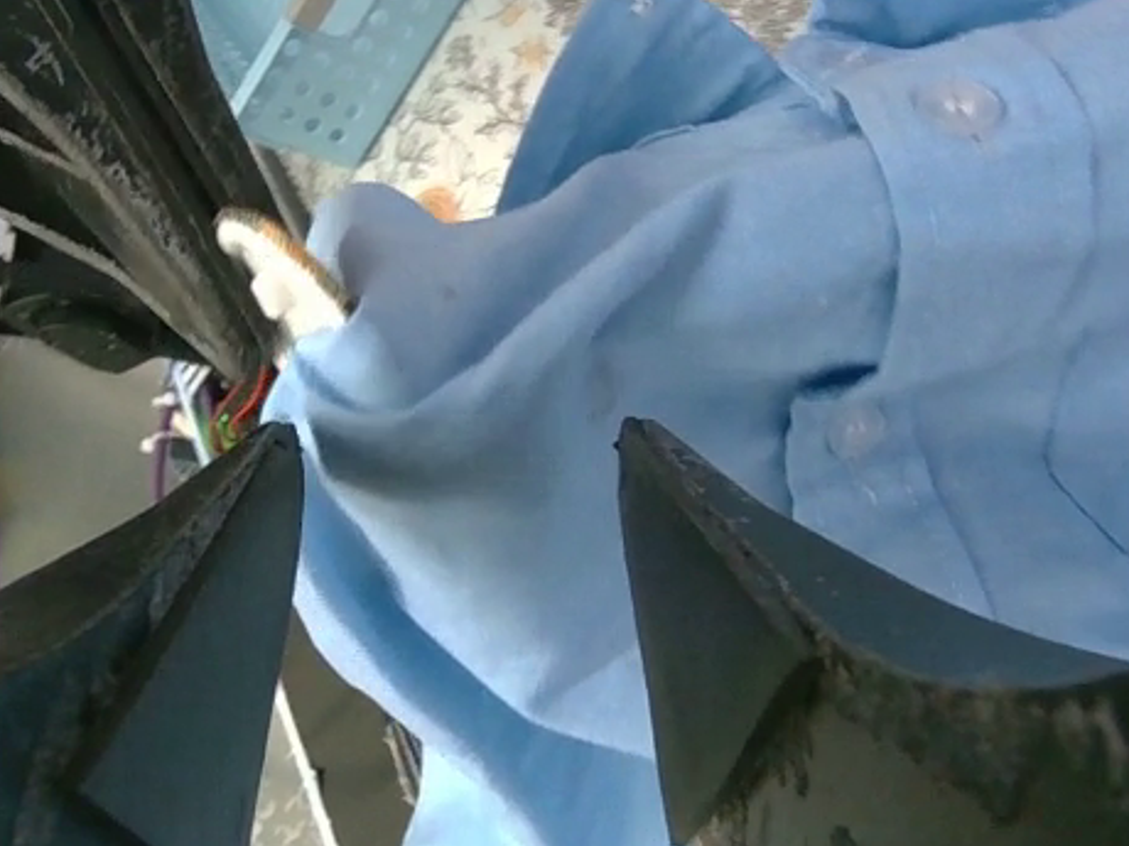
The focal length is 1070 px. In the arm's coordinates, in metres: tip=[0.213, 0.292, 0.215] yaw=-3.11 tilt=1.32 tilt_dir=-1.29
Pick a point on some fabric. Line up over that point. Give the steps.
Fabric: pixel (1029, 266)
Where the gripper would land: (458, 439)
Offset right in the picture: about 0.048 m
Offset up in the picture: about 0.043 m
Picture right, in the arm's axes = (cos(yaw), sin(yaw)) = (cos(-3.11), sin(-3.11)) = (-1.000, -0.032)
Picture up, in the arm's axes = (-sin(yaw), cos(yaw)) = (0.032, -1.000)
Move = offset right * picture right + offset up * picture up = 0.048 * (-1.000, -0.032) + 0.043 * (0.032, -1.000) = (-0.047, -0.045) m
Target = tip + move = (0.213, 0.292) + (-0.047, -0.045) = (0.166, 0.247) m
Length of the move = sqrt((-0.047)^2 + (-0.045)^2) = 0.065 m
Lined up already (within 0.02 m)? 0.065 >= 0.02, so no
